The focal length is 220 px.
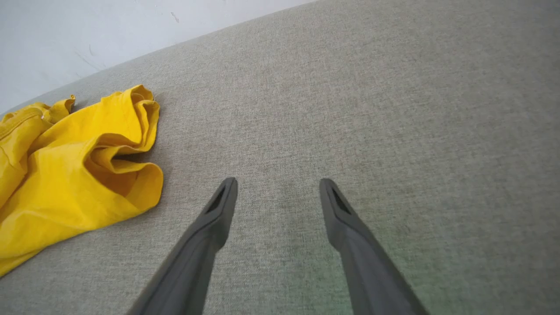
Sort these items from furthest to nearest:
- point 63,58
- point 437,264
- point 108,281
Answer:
point 63,58, point 108,281, point 437,264

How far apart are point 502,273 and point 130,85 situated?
36.0 cm

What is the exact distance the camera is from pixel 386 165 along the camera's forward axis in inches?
5.00

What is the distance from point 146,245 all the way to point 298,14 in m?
0.290

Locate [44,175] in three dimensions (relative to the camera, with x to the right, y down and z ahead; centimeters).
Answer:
(-17.5, 1.4, 15.4)

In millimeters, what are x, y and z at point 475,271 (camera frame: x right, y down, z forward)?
(90, 52, 94)

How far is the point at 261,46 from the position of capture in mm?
234

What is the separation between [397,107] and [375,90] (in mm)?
21

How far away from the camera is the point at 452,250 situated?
3.93 inches

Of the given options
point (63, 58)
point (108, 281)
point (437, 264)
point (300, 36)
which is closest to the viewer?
point (437, 264)

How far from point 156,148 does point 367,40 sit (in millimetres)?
209

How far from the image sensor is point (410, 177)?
0.394ft

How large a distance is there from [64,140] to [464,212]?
0.325 meters

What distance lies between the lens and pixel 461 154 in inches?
4.73

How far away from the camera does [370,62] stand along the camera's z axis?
6.94 inches

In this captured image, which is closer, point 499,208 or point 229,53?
point 499,208

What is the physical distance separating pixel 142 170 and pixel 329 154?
0.129m

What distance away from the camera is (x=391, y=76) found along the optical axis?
0.532ft

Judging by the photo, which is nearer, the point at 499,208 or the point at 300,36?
the point at 499,208

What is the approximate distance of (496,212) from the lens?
0.336ft

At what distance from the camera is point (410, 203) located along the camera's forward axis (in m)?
0.114

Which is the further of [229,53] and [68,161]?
[229,53]

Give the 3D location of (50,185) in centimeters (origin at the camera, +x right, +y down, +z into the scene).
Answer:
(-16.7, 2.2, 15.1)
